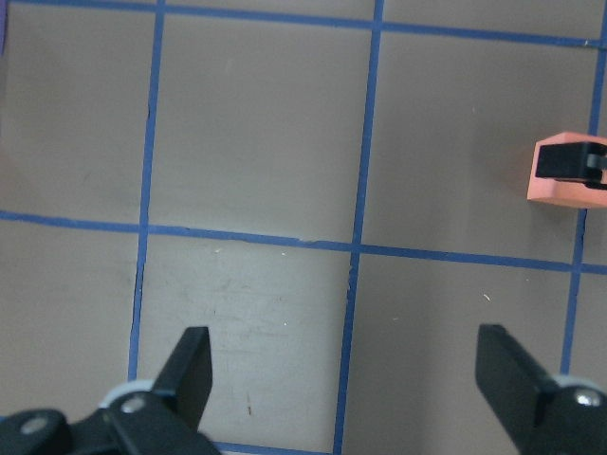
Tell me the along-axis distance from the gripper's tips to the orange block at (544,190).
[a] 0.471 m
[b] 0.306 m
[b]
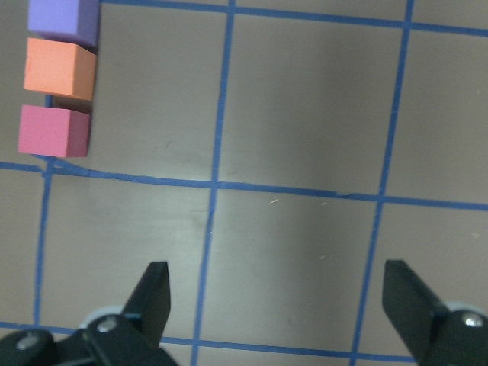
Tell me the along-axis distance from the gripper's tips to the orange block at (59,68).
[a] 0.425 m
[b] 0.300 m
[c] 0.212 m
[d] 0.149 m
[b]
